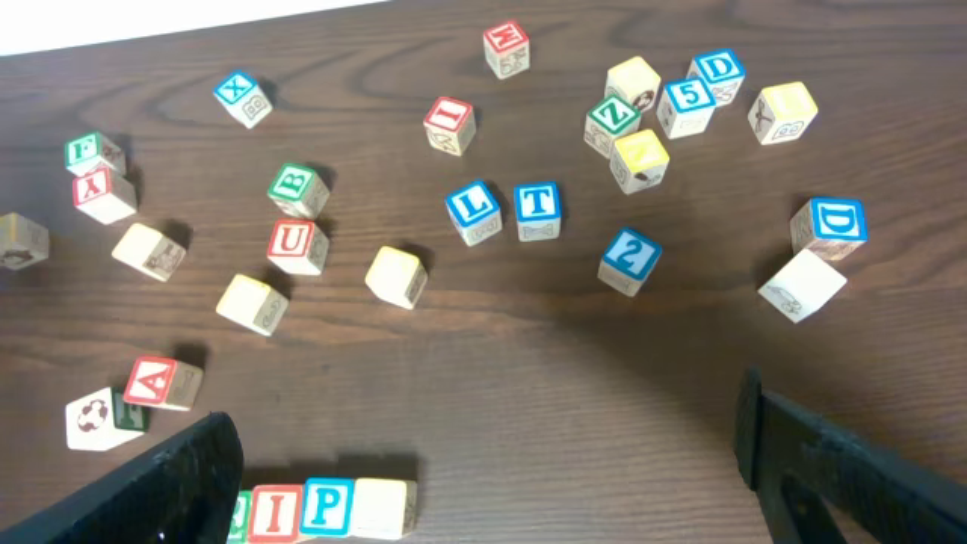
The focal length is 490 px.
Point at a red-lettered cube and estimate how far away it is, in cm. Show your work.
Pixel: (166, 378)
Edges: (160, 406), (167, 358)
Size in the image = √((167 - 160)² + (406 - 358)²) = 49 px
Physical size ≈ 3.1 cm
Distance from the camera = focal length × physical size / size in the image = 490 × 3.1 / 49 = 31.0 cm
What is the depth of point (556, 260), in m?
0.357
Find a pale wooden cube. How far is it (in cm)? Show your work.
Pixel: (148, 251)
Edges: (139, 271), (159, 232)
Size in the image = √((159 - 139)² + (271 - 232)²) = 44 px
Physical size ≈ 3.2 cm
Distance from the camera = focal length × physical size / size in the image = 490 × 3.2 / 44 = 35.6 cm
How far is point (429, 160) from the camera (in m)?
0.406
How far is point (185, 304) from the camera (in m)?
0.380
